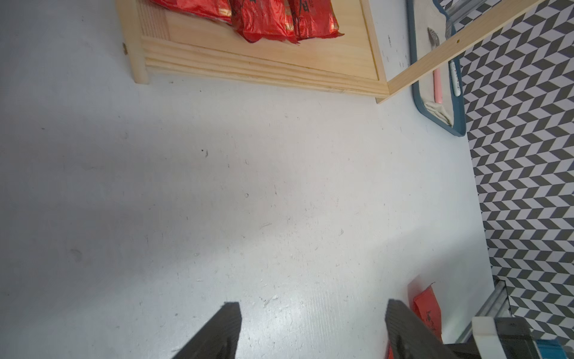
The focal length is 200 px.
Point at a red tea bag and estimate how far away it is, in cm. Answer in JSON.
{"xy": [262, 19], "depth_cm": 17.4}
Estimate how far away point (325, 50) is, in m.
0.24
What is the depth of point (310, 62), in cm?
22.6
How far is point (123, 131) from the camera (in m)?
0.15
